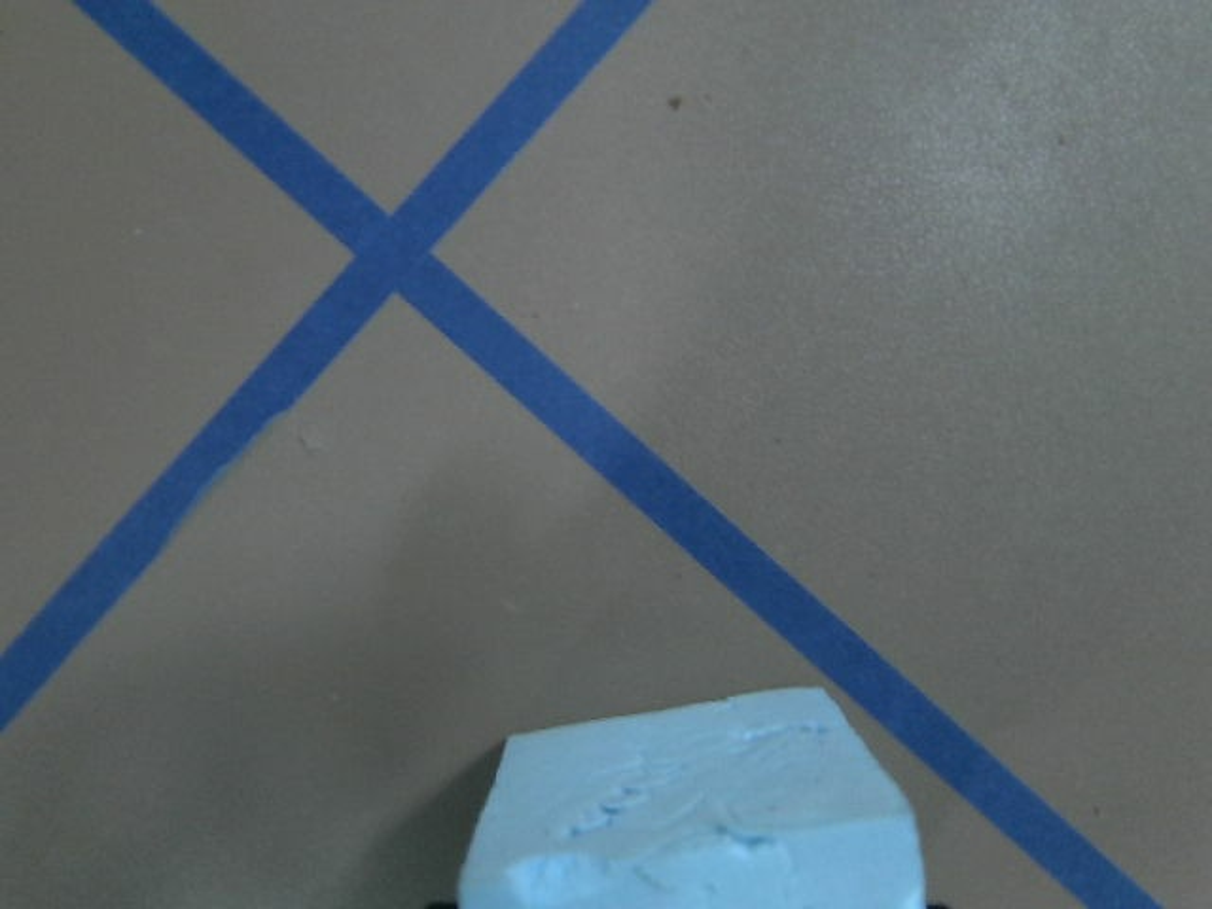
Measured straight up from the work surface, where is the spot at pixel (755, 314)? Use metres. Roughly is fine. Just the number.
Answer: 0.00
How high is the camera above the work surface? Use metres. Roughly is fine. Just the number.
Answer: 0.17
